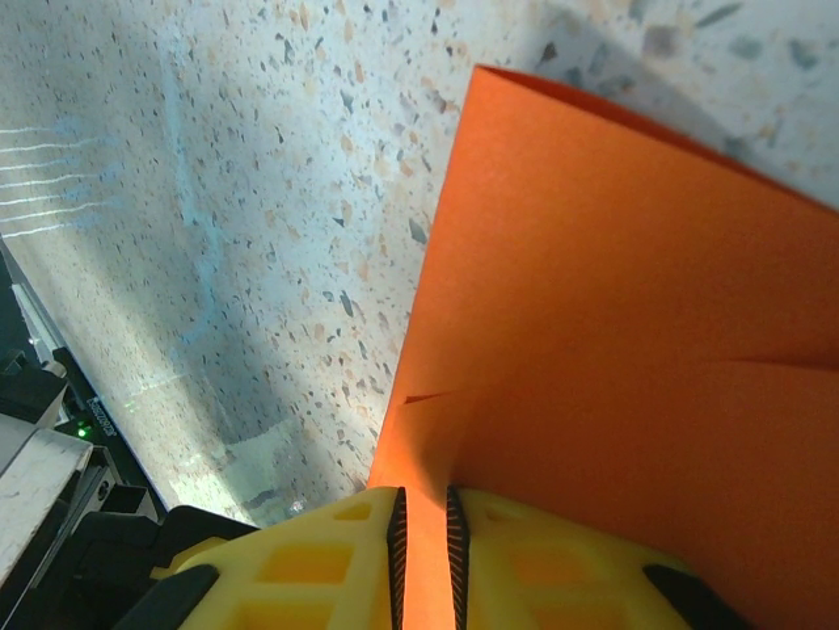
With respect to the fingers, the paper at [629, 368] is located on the right.
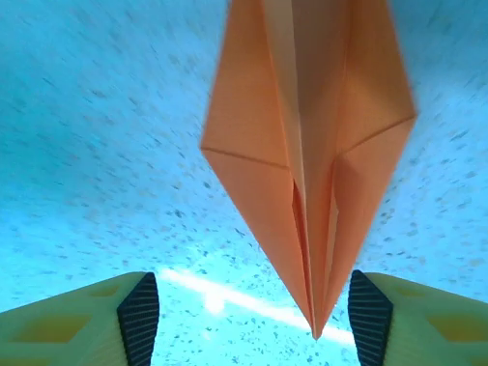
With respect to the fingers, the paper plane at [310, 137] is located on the right.
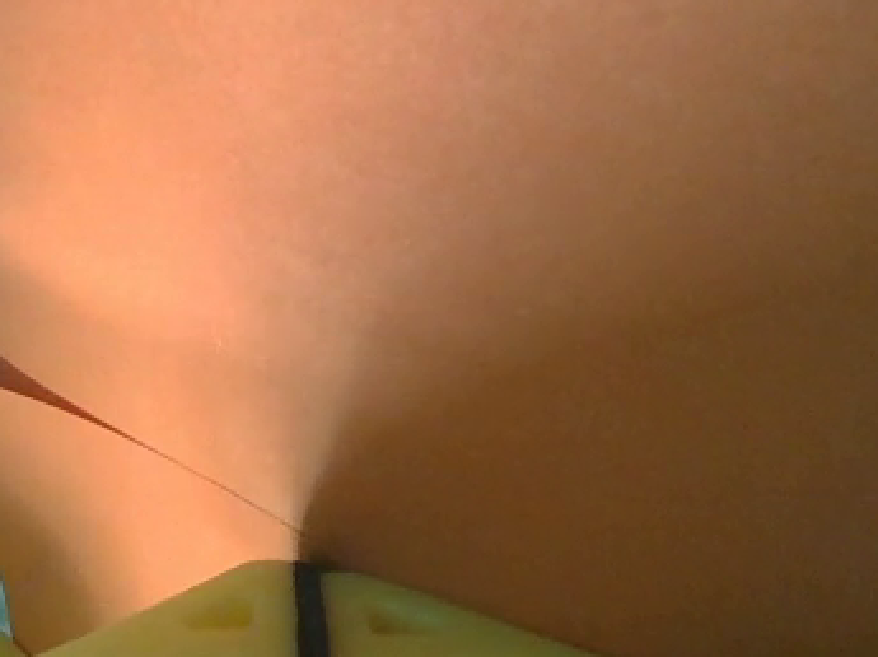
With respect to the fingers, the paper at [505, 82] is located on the right.
